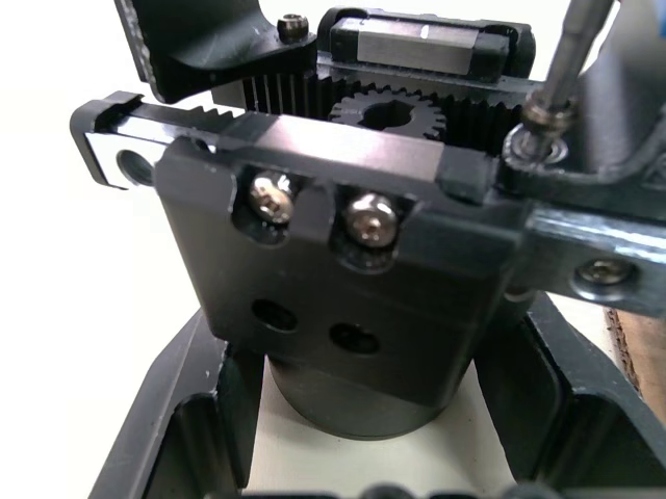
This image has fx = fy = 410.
Pick the nearer of the surface at (x=55, y=353) and the surface at (x=235, y=81).
[A] the surface at (x=235, y=81) [B] the surface at (x=55, y=353)
Answer: [A]
Give me the range from the camera to the central gear at (x=376, y=103).
[A] 6.0 cm [B] 3.9 cm [C] 2.5 cm [D] 9.3 cm
Answer: [A]
Please report the distance between the lens and the surface at (x=416, y=460).
[A] 32.7 cm [B] 12.9 cm [C] 8.1 cm [D] 20.5 cm
Answer: [C]
What's the depth of the surface at (x=433, y=32) in this frame?
[A] 6.3 cm [B] 4.1 cm [C] 1.7 cm [D] 2.6 cm
Answer: [A]
Is the camera more than 18 cm away from the surface at (x=284, y=473)?
[A] No [B] Yes
Answer: [A]
